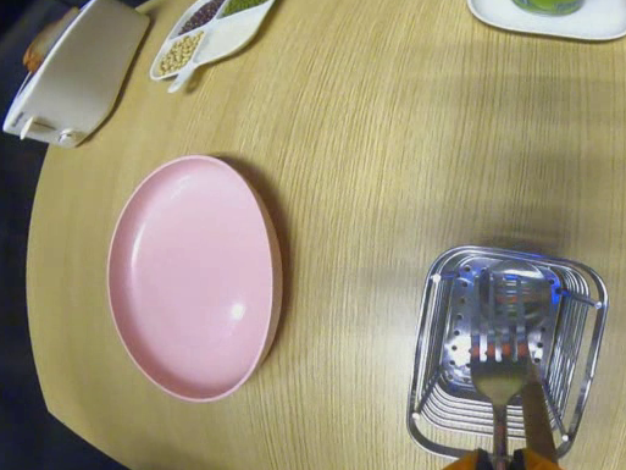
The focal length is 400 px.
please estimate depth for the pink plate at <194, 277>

around 336 millimetres

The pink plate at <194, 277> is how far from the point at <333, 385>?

around 155 millimetres

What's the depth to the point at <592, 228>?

around 205 millimetres

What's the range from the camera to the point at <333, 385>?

around 282 millimetres

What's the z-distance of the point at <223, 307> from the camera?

around 319 millimetres

